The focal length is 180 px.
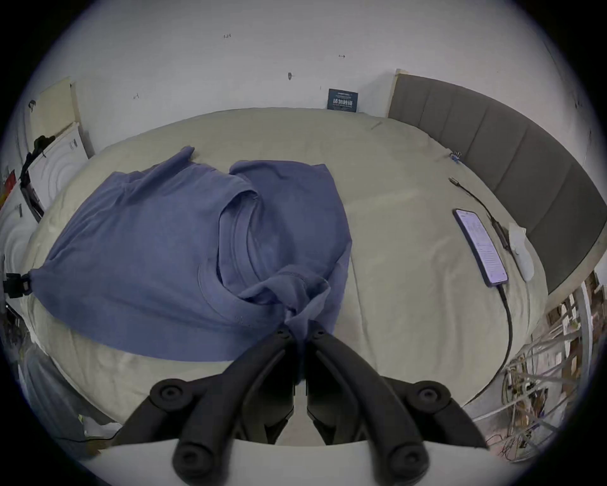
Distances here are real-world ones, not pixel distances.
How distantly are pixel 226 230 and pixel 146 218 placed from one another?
0.147 m

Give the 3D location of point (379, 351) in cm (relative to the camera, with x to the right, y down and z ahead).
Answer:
(6.6, 9.5, 13.0)

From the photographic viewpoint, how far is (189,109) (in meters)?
0.712

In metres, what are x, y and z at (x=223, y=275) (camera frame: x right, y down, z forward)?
(-0.071, 0.028, 0.148)

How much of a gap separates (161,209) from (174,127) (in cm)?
73.1

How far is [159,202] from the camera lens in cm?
20.6

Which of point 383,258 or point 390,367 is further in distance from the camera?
point 383,258

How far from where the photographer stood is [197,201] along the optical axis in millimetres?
199

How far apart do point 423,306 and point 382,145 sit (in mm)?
405

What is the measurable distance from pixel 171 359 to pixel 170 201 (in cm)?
20.5

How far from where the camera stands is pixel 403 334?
139mm

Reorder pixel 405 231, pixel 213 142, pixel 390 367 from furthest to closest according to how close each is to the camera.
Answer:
1. pixel 213 142
2. pixel 405 231
3. pixel 390 367

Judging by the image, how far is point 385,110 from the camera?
32.75 inches

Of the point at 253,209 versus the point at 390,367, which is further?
the point at 253,209

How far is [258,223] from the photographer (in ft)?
0.608

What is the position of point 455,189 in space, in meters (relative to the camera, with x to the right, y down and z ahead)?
(0.354, -0.127, 0.309)

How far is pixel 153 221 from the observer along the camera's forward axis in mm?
186

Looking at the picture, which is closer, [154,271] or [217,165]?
[154,271]

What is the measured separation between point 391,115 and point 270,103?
0.675 metres

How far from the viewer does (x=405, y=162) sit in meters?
0.345

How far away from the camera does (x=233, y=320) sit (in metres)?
0.129

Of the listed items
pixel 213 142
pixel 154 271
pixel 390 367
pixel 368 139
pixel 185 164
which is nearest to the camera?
pixel 390 367

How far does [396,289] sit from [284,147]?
332mm
